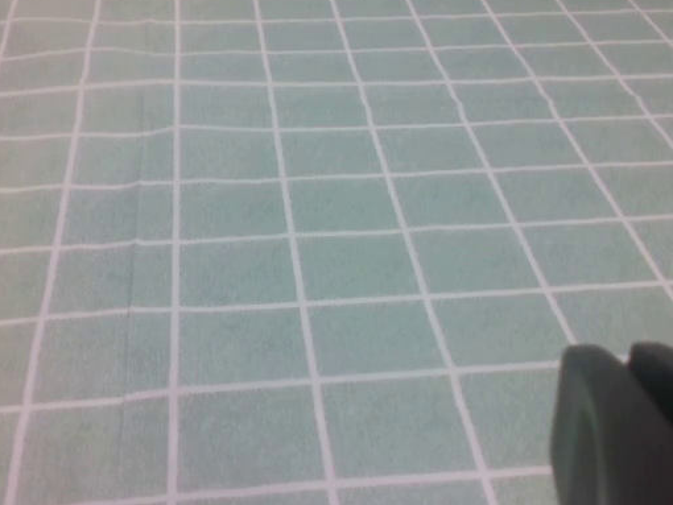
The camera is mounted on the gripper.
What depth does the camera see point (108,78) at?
41.8 centimeters
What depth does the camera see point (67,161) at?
36.2 centimeters
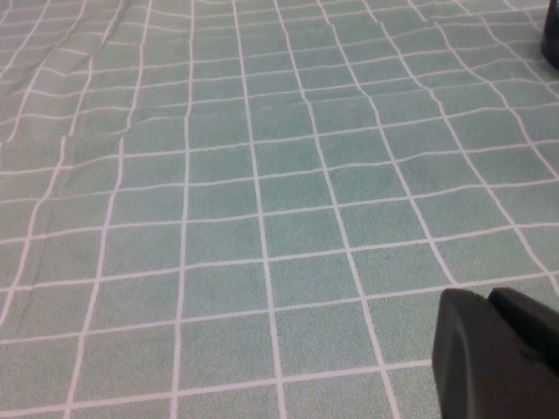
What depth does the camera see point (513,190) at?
32.8 centimeters
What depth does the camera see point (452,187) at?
33.4 centimeters
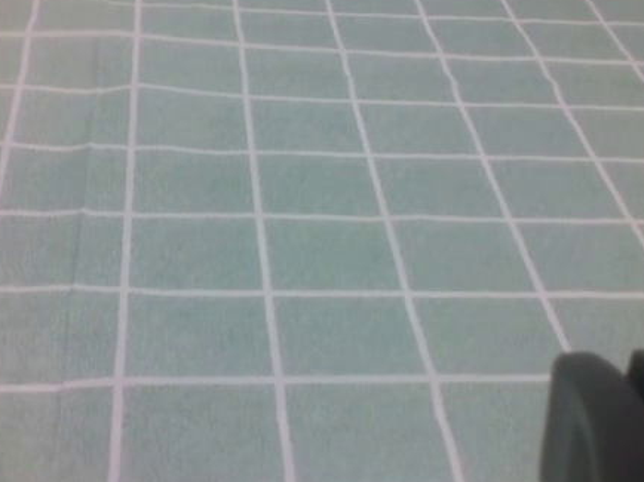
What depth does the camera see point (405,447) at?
26.8 centimeters
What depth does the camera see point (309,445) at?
26.2 centimeters
